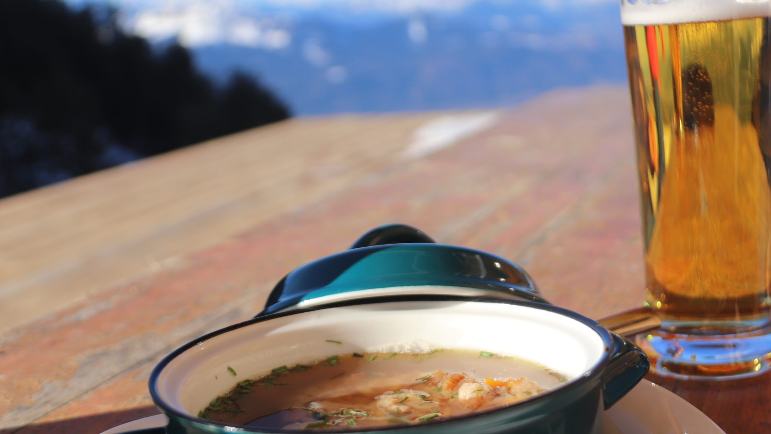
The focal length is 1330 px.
What would a ruler say the white ceramic rim of pot at (369, 334) is, lengthwise? Measure in m. Answer in JSON.
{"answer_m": 0.163}
What is the depth value of the pot lid at (399, 271)? Measure in m. Answer in JSON.
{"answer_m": 0.515}
Compute the depth of the white ceramic rim of pot at (369, 334) in camera coordinates. Measure in m. Answer in JSON.
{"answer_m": 0.502}
